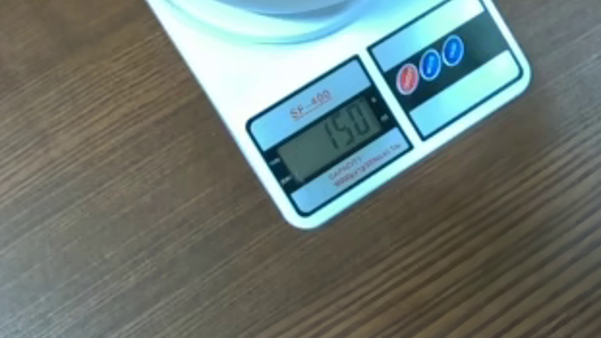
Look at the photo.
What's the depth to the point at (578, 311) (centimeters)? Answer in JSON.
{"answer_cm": 33.4}
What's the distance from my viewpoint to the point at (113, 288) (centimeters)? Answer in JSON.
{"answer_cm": 31.2}
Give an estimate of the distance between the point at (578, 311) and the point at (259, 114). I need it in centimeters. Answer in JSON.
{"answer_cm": 19.9}
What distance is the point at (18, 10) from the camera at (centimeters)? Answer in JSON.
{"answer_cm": 32.5}
